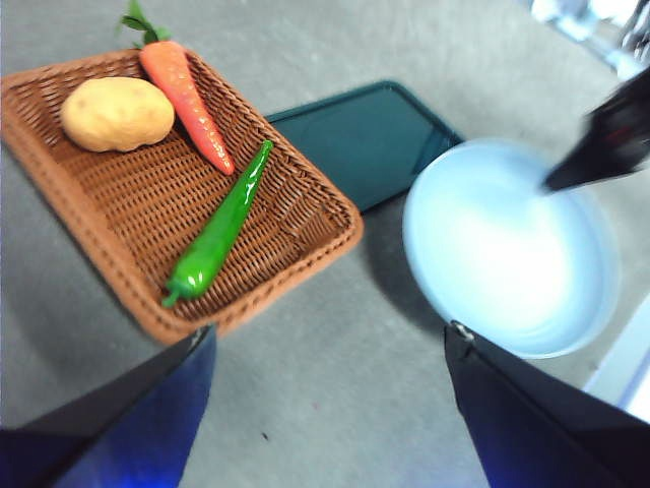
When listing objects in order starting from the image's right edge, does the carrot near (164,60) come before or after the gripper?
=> After
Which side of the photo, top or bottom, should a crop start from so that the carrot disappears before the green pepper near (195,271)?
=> Top
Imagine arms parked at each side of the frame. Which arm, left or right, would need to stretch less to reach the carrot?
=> Left
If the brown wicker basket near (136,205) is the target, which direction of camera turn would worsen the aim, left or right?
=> Right
